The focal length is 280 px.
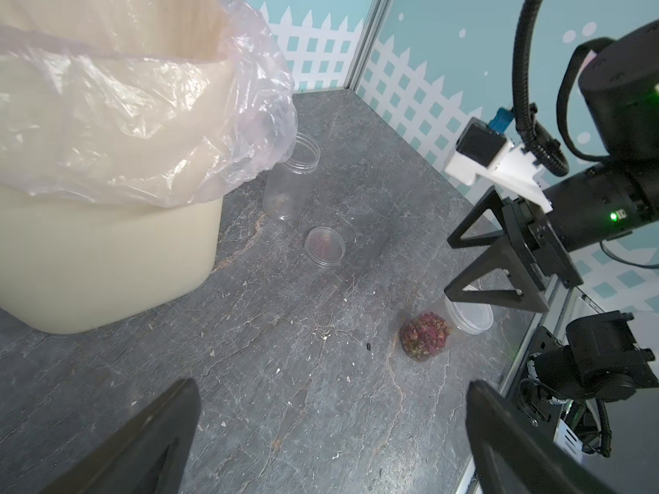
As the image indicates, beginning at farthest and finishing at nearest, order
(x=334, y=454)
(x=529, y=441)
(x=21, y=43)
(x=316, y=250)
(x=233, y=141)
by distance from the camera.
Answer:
(x=316, y=250), (x=334, y=454), (x=233, y=141), (x=21, y=43), (x=529, y=441)

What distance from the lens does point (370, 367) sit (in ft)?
1.199

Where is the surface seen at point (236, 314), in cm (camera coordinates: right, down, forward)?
(-11.4, 7.7, 34.4)

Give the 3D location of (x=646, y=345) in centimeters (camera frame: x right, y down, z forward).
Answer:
(37.6, 10.9, 32.8)

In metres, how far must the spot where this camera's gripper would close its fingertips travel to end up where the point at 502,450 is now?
0.051

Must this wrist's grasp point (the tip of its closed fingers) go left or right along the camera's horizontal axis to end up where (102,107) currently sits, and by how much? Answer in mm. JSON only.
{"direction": "left", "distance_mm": 93}

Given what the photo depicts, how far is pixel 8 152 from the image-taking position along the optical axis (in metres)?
0.106

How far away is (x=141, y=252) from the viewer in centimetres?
20.6

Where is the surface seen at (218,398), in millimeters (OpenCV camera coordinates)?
(-116, 147, 292)

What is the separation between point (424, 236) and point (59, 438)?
54.9 centimetres

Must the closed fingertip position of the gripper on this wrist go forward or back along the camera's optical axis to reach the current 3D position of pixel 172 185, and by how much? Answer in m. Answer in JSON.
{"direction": "forward", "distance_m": 0.046}

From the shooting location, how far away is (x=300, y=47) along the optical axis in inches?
26.03

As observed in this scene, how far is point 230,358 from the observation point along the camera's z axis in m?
0.315

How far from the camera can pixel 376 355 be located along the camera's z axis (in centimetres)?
37.7

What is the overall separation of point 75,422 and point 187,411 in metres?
0.255

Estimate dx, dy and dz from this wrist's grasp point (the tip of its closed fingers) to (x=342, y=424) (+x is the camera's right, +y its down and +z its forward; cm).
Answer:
(1.5, 14.0, 22.1)

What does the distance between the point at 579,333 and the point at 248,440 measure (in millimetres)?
440

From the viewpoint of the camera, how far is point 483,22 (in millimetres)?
578

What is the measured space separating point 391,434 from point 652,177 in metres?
0.324

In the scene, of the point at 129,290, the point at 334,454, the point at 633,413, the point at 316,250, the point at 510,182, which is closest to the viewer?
the point at 510,182

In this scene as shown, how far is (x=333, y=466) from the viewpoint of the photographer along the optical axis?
0.293 metres

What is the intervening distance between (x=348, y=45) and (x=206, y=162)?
0.784m

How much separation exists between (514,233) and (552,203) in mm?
40

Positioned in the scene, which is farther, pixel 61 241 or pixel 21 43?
pixel 61 241

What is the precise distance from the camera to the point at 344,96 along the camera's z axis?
29.82 inches

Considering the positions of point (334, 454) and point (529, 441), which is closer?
point (529, 441)

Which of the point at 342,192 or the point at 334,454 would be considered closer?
the point at 334,454
